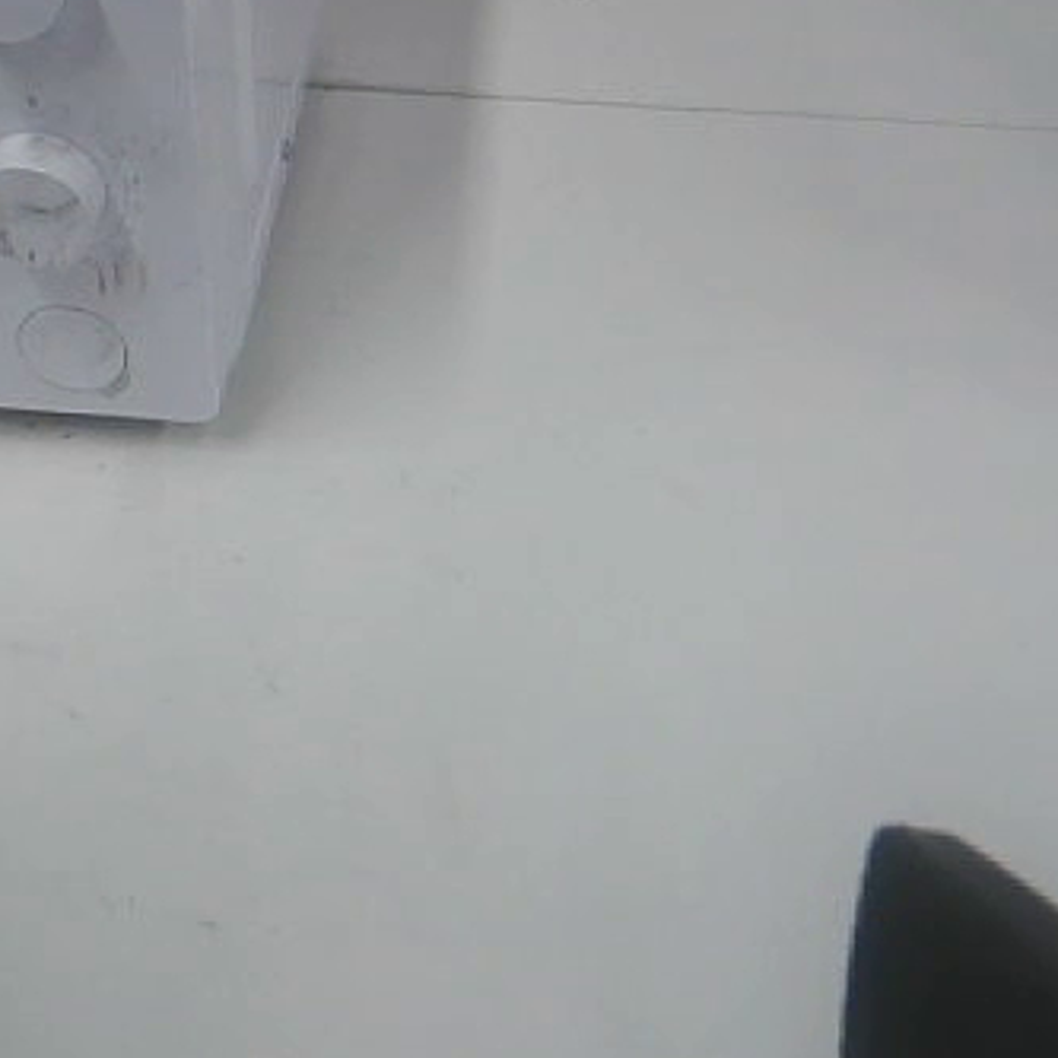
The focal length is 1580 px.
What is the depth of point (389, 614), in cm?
50.5
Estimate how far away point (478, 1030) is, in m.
0.409
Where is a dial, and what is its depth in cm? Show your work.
Location: (42, 195)
Endpoints: (41, 135), (41, 265)
Apparent size = 265 − 135 = 130 px
Real size ≈ 3.8 cm
Distance from the camera = focal length × real size / apparent size = 1580 × 3.8 / 130 = 46.2 cm
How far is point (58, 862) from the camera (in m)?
0.441
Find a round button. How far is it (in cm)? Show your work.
Location: (71, 351)
Endpoints: (23, 351), (125, 351)
Apparent size = 125 − 23 = 102 px
Real size ≈ 3.4 cm
Distance from the camera = focal length × real size / apparent size = 1580 × 3.4 / 102 = 52.7 cm
